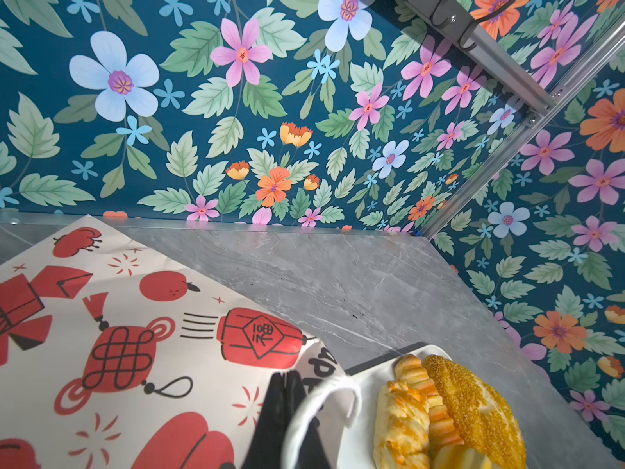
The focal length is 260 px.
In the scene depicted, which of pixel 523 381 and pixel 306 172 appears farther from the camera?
pixel 523 381

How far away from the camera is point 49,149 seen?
294mm

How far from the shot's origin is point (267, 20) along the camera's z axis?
319 millimetres

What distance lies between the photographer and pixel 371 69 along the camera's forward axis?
429 millimetres

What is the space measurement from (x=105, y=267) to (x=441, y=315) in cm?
62.1

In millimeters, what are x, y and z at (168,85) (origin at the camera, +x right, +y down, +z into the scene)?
(-181, -174, 313)

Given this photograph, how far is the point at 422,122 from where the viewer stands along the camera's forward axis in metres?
0.564

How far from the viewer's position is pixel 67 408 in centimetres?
13.4

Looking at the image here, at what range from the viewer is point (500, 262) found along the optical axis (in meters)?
0.757

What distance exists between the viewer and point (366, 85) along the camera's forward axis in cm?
44.4

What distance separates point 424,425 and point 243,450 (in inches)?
11.41

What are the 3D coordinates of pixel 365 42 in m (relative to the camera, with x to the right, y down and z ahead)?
(0.075, -0.261, 0.394)

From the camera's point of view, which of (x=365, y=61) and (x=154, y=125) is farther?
(x=365, y=61)

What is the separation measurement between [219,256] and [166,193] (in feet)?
0.416

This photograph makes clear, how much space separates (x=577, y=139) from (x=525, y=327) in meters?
0.430

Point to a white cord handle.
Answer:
[319,401]

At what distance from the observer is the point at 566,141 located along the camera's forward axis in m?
0.667
